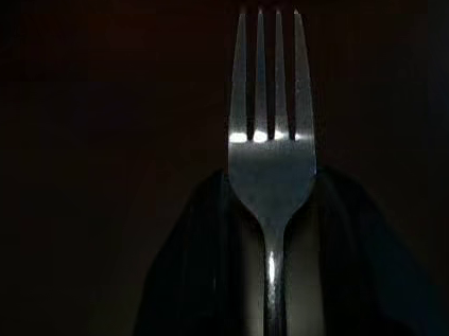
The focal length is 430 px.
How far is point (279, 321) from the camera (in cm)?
8.6
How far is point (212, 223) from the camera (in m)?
0.085
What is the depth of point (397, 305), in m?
0.067
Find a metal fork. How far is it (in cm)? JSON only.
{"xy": [272, 170], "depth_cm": 10.3}
